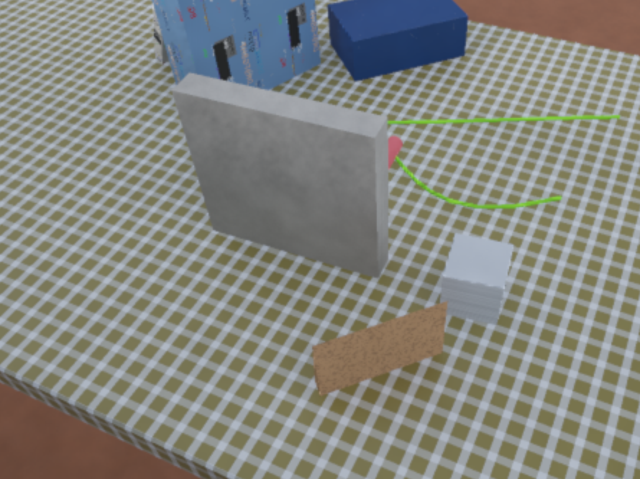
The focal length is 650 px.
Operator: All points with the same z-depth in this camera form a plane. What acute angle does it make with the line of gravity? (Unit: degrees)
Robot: 46
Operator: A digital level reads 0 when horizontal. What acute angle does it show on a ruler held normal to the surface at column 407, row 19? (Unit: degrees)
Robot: 90
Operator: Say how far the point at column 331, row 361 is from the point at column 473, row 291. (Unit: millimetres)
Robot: 107
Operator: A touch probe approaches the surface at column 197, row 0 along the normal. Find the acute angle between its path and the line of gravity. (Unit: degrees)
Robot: 90
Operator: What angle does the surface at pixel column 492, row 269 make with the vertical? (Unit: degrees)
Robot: 90
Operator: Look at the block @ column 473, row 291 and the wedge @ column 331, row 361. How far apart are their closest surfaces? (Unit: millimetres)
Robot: 23
